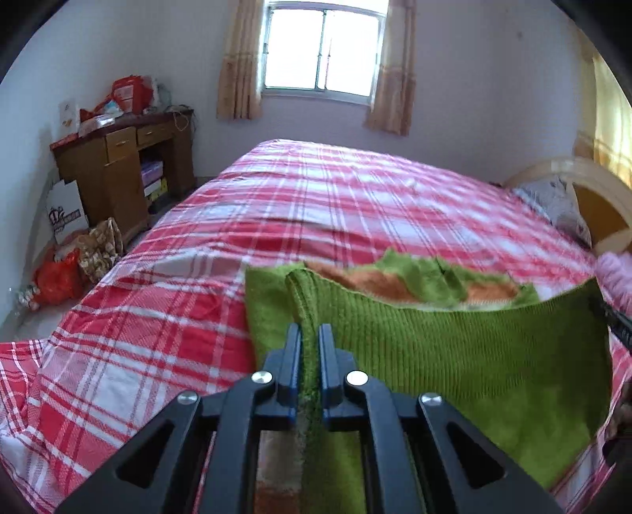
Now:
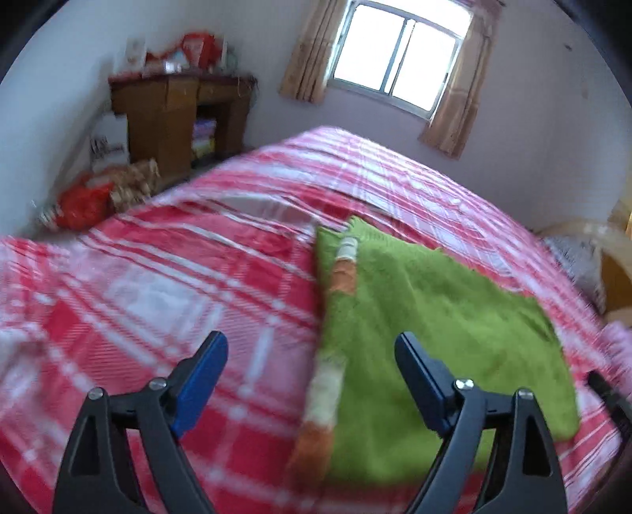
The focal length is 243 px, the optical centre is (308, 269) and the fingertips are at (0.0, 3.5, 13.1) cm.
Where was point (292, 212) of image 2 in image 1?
[220, 262]
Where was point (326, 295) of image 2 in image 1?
[257, 351]
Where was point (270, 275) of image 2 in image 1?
[202, 342]
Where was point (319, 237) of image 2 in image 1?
[248, 284]
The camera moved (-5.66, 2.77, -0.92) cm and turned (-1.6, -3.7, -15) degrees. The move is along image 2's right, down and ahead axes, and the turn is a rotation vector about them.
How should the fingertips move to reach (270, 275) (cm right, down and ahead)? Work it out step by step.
In image 1: (202, 342)
Lens distortion: too large to triangulate
Estimated depth ≈ 19.7 cm
Right of the camera = (x − centre x) × depth / focal length = (270 − 308) × 19.7 / 243 = -3.1 cm
Down from the camera = (y − centre y) × depth / focal length = (275 − 269) × 19.7 / 243 = 0.5 cm
From the fingertips = (right, down, depth) − fingertips = (-3.1, 0.5, 19.7) − (0.0, 3.5, 13.1) = (-3.1, -3.0, 6.6) cm
Would closing now pinch that exact spot? no
